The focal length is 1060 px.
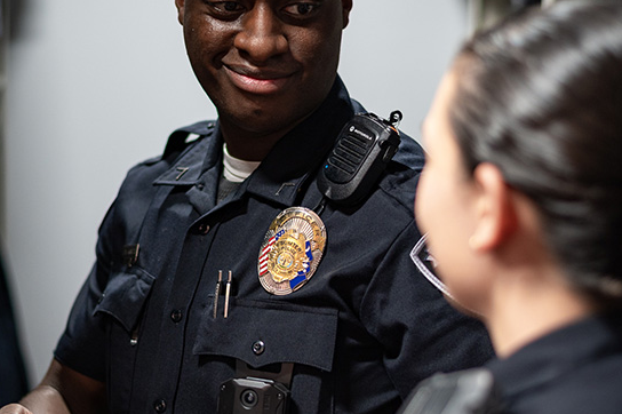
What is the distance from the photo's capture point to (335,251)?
1273mm

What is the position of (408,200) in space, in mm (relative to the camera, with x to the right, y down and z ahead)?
(117, -7, 1281)

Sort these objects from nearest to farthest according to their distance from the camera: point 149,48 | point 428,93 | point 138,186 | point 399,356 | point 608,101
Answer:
point 608,101 < point 399,356 < point 138,186 < point 428,93 < point 149,48

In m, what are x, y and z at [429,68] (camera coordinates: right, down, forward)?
(0.24, -0.28, 2.15)

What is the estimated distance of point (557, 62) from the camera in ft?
2.31

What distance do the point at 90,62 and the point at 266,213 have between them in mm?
1394

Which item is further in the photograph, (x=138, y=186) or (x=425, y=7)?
(x=425, y=7)

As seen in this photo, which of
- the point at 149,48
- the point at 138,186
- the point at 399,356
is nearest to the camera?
the point at 399,356

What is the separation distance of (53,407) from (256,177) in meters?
0.43

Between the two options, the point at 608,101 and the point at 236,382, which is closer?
the point at 608,101

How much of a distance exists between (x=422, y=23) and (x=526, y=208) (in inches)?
66.1

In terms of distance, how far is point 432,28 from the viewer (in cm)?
238

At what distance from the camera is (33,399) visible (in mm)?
1449

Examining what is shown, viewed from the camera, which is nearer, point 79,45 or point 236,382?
point 236,382

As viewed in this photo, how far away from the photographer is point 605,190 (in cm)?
69

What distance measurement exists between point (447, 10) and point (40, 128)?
1068 mm

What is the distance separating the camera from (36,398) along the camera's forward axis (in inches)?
57.1

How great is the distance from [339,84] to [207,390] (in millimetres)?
430

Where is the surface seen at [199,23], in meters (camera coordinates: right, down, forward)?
(-0.14, -0.23, 1.32)

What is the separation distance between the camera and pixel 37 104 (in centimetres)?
272

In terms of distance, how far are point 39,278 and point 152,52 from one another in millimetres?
711

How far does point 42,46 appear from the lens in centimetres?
270

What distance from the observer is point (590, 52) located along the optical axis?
2.30ft
